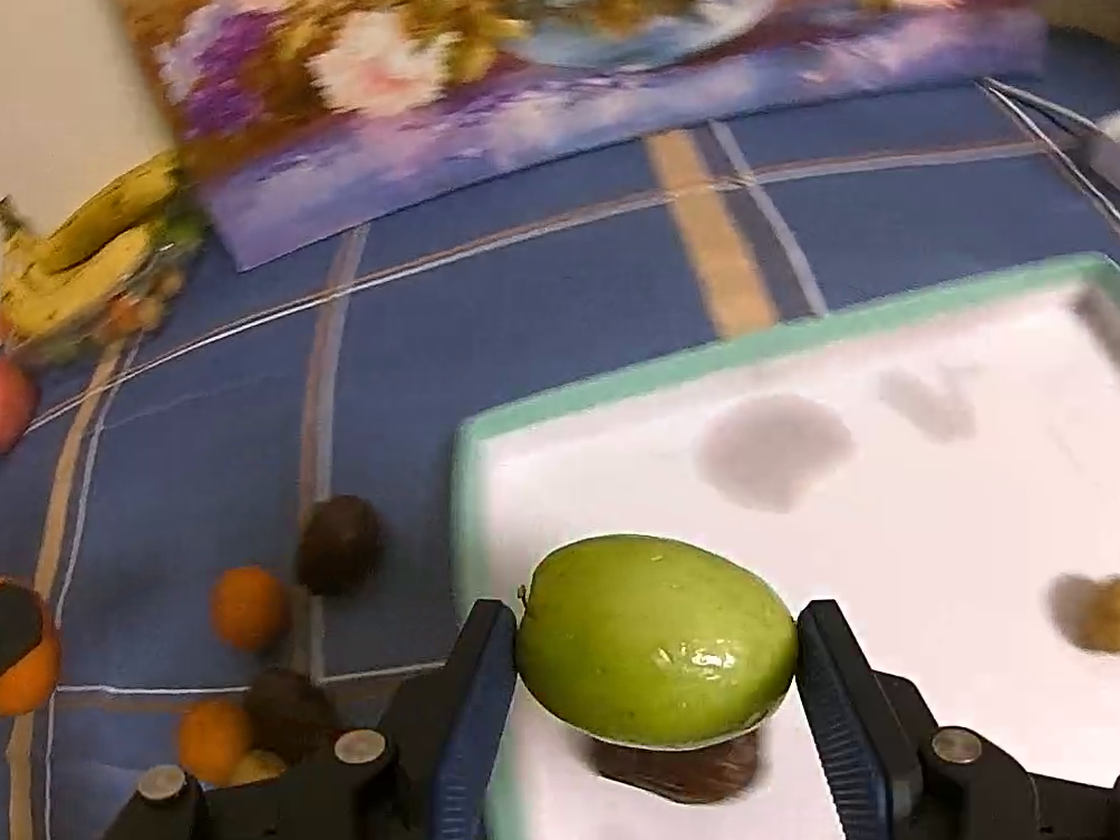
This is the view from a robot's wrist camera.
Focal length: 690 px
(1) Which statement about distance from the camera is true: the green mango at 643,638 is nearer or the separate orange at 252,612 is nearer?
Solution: the green mango is nearer
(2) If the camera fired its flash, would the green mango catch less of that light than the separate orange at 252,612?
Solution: no
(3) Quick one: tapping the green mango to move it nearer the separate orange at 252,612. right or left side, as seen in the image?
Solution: right
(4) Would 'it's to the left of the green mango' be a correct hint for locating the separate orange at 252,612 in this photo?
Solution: yes
